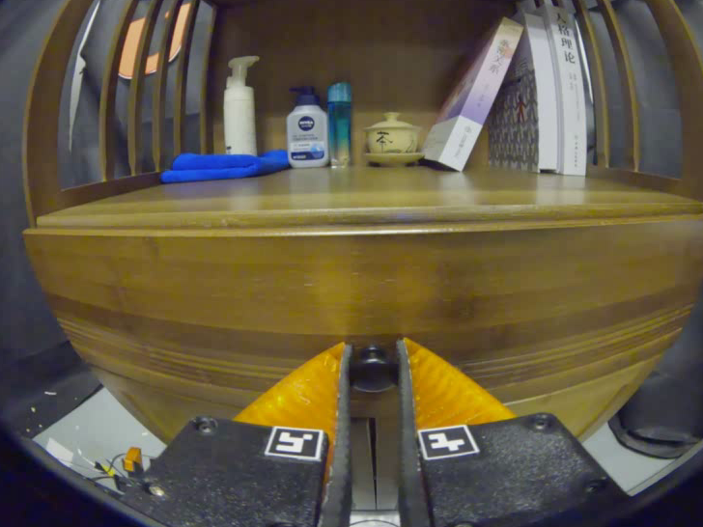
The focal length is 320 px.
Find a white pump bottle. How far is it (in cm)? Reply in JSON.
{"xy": [239, 95], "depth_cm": 38.2}
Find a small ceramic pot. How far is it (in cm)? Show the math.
Position in the image: (393, 133)
Edge pixels: (365, 133), (418, 133)
Size in pixels = 418 − 365 = 53 px
Actual size ≈ 7.2 cm
Depth = focal length × actual size / size in pixels = 320 × 7.2 / 53 = 43.5 cm
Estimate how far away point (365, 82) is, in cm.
45.3
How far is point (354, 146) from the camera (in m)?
0.479
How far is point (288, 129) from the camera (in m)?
0.436
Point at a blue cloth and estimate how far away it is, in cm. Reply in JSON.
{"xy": [196, 167], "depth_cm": 34.2}
